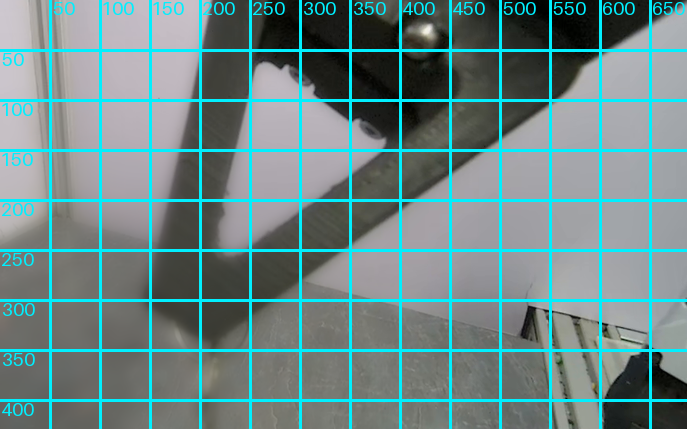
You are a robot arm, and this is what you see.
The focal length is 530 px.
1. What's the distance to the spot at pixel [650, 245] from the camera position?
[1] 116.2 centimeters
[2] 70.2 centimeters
[2]
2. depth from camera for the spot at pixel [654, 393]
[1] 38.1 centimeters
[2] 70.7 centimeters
[1]
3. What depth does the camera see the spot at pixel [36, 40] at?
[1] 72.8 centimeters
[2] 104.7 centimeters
[1]
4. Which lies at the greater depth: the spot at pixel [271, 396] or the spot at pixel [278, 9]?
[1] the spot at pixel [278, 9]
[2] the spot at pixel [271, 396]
[2]
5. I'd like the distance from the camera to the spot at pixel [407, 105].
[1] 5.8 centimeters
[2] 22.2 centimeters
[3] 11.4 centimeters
[3]
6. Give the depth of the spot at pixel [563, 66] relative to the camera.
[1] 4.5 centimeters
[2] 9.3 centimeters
[2]
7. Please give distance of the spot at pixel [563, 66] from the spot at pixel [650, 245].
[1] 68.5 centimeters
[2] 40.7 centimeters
[1]
